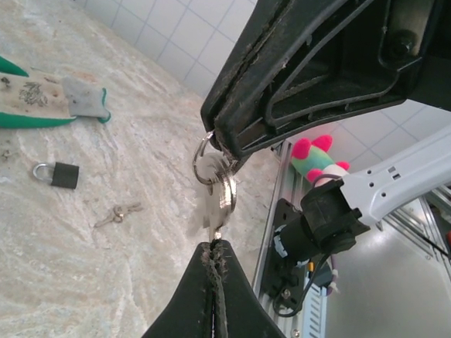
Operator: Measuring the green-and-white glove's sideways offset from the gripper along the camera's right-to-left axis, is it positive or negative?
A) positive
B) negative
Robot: A)
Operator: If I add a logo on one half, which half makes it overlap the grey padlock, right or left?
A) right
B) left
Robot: B)
